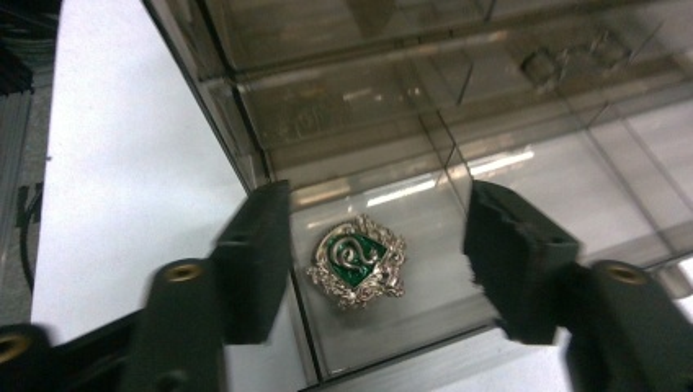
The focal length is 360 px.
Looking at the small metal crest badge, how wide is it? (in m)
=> 0.035
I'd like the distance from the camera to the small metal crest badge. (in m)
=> 0.139
